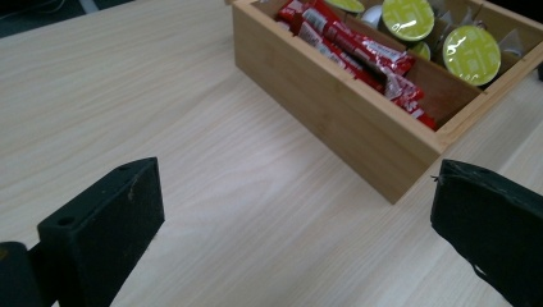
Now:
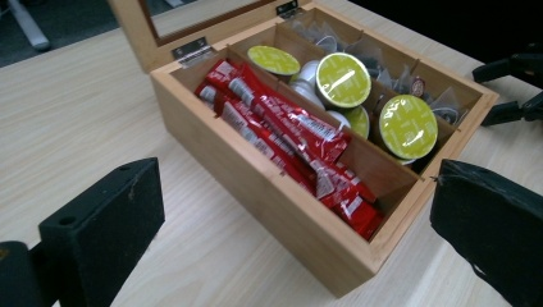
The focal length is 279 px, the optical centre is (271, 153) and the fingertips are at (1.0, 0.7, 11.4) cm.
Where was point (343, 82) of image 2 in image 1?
[408, 17]
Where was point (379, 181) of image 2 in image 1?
[439, 103]
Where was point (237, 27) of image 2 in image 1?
out of view
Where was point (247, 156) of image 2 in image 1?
[322, 64]
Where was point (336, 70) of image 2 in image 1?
[401, 6]
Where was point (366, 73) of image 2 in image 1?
[430, 11]
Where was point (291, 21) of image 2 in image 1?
out of view
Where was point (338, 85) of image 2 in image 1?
[402, 19]
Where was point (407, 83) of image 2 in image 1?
[470, 24]
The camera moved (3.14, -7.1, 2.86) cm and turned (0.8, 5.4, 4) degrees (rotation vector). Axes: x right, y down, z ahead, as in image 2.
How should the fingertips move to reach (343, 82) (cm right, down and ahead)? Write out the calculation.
In image 1: (408, 17)
Lens distortion: small
Corrected for the turn = (408, 17) rotated by (-0.8, -5.4, -4) degrees = (367, 19)
Disparity in y = 19 − 82 = -63 px
Pixels from centre = 19 − 153 = -134 px
Depth = (focal length × move down − pixels from centre × move ahead) ÷ disparity = (279 × (-7.1) − (-134) × 2.86) ÷ (-63) = (-1980.9 − (-383.24)) ÷ (-63) = -1597.66 ÷ (-63) = 25.4 cm
Right of the camera = (x − centre x) × depth ÷ focal length = (343 − 271) × 25.4 ÷ 279 = 6.6 cm
Down from the camera = (y − centre y) × depth ÷ focal length = (82 − 153) × 25.4 ÷ 279 = -6.5 cm
Offset = (right, down, depth) − fingertips = (6.6, -6.5, 25.4) − (1.0, 0.7, 11.4) = (5.6, -7.2, 14.0) cm
Between the fingers? no
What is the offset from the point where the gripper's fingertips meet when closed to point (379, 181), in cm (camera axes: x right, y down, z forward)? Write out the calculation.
In image 1: (439, 103)
Lens distortion: small
Corrected for the turn = (439, 103) rotated by (-0.8, -5.4, -4) degrees = (401, 99)
Disparity in y = 99 − 181 = -82 px
Pixels from centre = 99 − 153 = -54 px
Depth = (focal length × move down − pixels from centre × move ahead) ÷ disparity = (279 × (-7.1) − (-54) × 2.86) ÷ (-82) = (-1980.9 − (-154.44)) ÷ (-82) = -1826.46 ÷ (-82) = 22.3 cm
Right of the camera = (x − centre x) × depth ÷ focal length = (379 − 271) × 22.3 ÷ 279 = 8.6 cm
Down from the camera = (y − centre y) × depth ÷ focal length = (181 − 153) × 22.3 ÷ 279 = 2.2 cm
Offset = (right, down, depth) − fingertips = (8.6, 2.2, 22.3) − (1.0, 0.7, 11.4) = (7.6, 1.5, 10.9) cm
Between the fingers? no
